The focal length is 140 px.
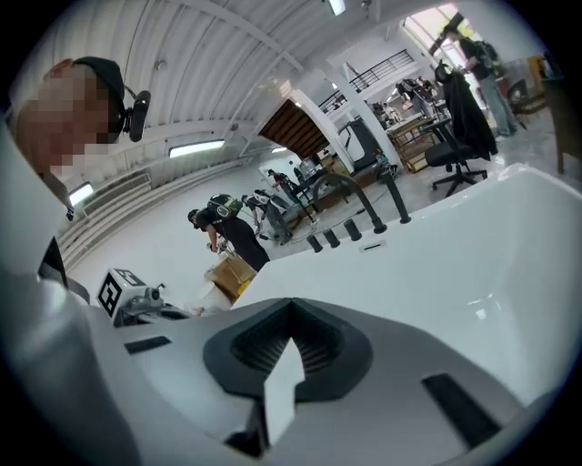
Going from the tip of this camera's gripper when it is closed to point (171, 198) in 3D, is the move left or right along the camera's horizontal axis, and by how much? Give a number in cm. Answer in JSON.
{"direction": "left", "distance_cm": 259.9}

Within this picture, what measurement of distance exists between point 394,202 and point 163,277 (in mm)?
3973

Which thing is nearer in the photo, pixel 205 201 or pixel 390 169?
pixel 390 169

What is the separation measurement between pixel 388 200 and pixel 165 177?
401.7cm

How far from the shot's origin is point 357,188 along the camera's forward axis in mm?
432

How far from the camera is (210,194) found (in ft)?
10.166

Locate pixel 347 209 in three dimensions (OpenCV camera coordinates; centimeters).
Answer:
(100.8, -41.2, 226.3)

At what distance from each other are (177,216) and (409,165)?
14.469ft

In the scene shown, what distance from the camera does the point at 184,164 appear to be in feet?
7.596

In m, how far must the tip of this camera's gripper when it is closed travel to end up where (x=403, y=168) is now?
3.001

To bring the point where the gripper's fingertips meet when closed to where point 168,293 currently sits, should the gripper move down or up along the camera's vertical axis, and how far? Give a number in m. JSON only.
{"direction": "down", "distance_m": 1.080}

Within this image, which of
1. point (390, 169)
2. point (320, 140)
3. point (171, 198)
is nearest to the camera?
point (390, 169)

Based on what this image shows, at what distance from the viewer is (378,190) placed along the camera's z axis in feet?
6.566

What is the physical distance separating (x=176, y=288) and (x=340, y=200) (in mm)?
3771

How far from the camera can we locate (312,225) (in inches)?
109.59

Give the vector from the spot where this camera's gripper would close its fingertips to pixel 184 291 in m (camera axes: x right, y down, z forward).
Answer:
(-2.043, 1.078, 2.089)

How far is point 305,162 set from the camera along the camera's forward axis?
3673mm

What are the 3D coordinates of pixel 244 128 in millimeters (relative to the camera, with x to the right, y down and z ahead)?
(-1021, -2368, 2601)

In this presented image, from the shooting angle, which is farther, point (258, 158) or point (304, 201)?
point (258, 158)

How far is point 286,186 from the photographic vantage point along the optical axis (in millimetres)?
4180

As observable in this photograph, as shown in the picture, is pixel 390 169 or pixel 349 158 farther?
pixel 349 158

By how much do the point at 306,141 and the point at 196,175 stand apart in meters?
3.028

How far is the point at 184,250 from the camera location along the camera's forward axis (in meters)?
2.429

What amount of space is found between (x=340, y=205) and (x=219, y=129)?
2.809m

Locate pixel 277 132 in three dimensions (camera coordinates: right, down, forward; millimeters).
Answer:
(-315, -2749, 3258)

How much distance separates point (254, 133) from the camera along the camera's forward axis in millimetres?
2836

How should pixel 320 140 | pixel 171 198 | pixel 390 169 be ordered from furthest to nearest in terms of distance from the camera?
pixel 320 140 > pixel 171 198 > pixel 390 169
